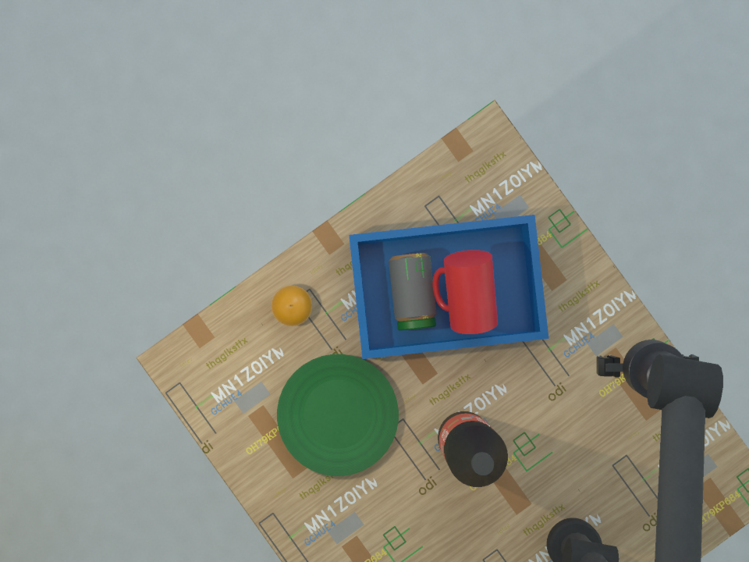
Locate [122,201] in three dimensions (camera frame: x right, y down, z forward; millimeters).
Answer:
(-604, -190, 2585)

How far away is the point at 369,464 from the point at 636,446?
1.461ft

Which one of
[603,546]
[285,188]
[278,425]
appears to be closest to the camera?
[603,546]

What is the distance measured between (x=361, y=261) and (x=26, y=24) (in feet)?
4.211

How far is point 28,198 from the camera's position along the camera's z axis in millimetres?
2585

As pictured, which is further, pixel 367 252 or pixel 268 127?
pixel 268 127

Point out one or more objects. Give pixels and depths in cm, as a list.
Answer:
- mug [468, 291]: 166.1 cm
- plate [337, 414]: 178.9 cm

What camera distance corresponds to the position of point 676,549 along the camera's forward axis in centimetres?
121.0

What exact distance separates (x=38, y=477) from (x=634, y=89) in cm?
170.4

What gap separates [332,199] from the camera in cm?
258.5

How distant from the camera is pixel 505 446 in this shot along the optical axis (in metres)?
1.556

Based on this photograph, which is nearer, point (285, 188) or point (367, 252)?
point (367, 252)

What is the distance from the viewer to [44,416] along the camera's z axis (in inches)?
101.21

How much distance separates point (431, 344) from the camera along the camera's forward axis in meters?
1.721

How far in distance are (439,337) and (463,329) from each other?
111 millimetres

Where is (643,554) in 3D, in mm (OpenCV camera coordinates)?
(446, 454, 1787)

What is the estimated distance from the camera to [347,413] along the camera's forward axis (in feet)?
5.868

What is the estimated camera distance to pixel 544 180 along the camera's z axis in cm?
180.3
